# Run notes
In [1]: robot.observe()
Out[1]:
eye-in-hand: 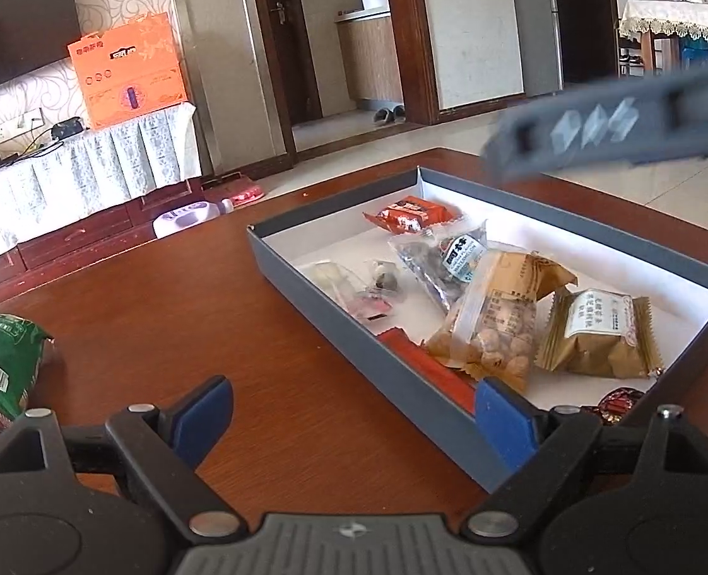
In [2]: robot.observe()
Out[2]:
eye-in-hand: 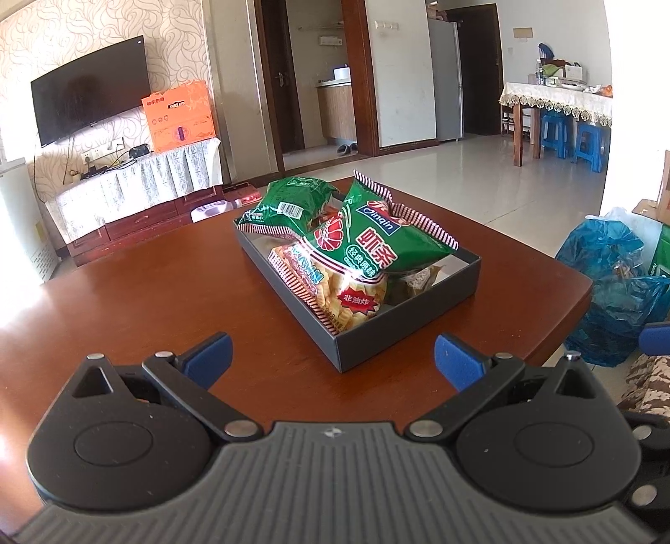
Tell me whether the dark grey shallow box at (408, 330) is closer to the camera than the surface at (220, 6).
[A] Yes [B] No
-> A
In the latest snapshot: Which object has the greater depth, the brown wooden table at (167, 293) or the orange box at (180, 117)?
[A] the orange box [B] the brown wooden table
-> A
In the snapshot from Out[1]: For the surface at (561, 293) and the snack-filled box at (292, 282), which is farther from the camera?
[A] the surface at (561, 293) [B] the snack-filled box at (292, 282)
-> B
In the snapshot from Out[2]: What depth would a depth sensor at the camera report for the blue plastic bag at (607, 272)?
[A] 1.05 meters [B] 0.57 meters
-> B
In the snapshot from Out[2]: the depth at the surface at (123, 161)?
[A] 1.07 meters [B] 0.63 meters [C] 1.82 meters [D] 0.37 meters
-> C
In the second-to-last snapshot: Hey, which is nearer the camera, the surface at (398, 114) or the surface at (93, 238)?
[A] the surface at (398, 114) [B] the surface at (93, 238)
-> B
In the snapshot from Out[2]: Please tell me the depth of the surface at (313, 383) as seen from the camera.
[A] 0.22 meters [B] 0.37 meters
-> A
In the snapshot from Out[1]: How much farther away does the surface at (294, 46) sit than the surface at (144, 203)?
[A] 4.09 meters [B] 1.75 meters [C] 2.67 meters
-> B
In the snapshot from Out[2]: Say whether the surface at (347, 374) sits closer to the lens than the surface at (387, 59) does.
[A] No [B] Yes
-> B
